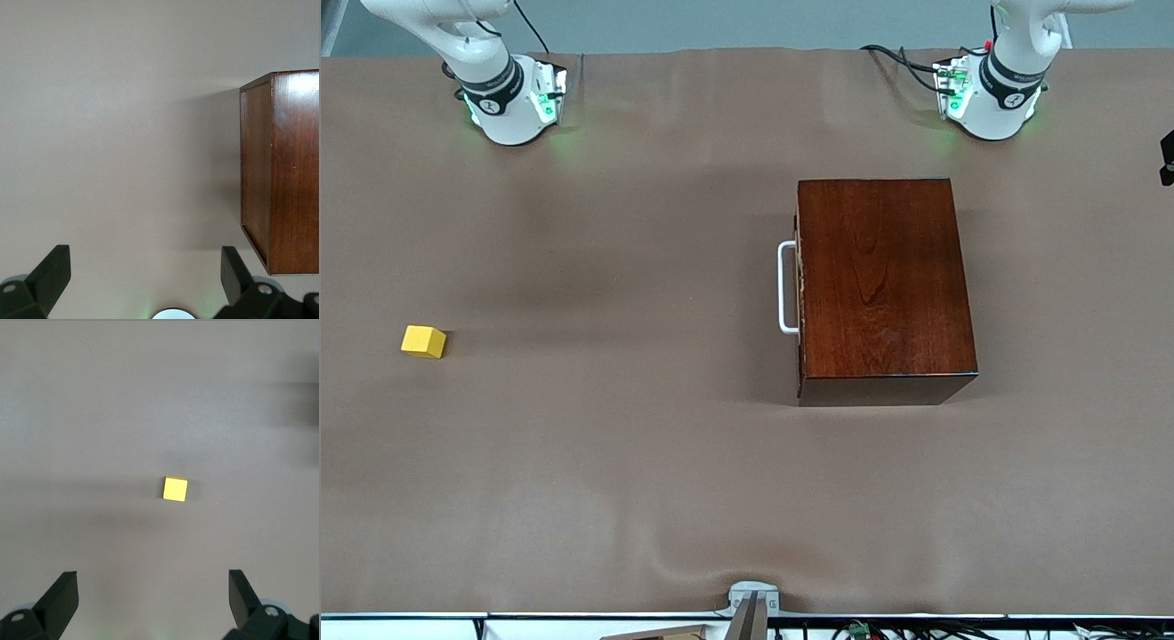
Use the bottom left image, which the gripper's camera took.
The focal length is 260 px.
**From the tips of the fingers, how far forward along the approach axis is the yellow block @ (175, 489) in millimetres?**
427mm.

**The gripper must shift which way to line up with the yellow block @ (175, 489), left or right?**
Right.

